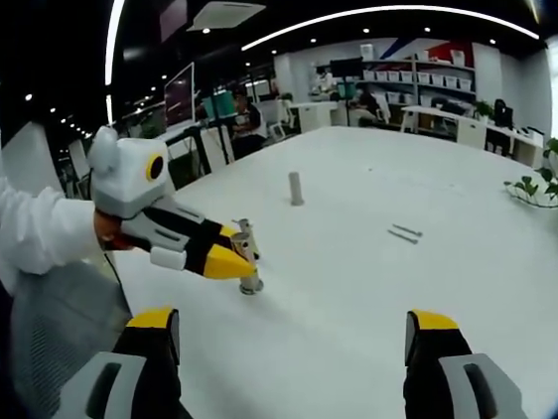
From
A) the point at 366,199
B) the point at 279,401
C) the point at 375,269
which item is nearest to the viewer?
the point at 279,401

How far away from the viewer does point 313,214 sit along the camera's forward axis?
375mm

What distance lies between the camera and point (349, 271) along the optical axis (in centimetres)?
24.9

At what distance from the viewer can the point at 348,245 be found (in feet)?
0.954

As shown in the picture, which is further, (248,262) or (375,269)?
(375,269)

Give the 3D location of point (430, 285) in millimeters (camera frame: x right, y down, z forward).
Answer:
(185, 90, 197)

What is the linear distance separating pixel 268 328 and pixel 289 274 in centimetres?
8.0

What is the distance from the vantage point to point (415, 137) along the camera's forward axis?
2.579 ft

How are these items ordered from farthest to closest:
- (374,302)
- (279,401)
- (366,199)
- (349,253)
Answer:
(366,199) > (349,253) > (374,302) > (279,401)

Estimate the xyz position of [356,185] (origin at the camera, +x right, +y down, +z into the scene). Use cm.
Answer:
(17.4, -5.6, 44.8)

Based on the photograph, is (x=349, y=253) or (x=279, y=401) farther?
(x=349, y=253)

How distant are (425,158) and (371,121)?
13.451 feet

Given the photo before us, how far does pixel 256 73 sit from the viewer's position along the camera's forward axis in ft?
17.565

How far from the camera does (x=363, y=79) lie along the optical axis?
431.0 centimetres

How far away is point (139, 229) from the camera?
15.3 cm

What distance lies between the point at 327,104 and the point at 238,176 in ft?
11.062

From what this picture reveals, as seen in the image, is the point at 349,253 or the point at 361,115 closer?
the point at 349,253

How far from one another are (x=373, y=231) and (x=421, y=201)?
6.00 inches

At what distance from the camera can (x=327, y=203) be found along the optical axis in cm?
40.1

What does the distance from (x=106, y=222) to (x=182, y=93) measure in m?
0.748

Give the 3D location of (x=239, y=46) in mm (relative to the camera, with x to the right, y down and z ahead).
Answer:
(-364, -1513, 1496)

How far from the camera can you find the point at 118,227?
15.6 cm

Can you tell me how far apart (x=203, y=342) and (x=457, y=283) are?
12.44 inches
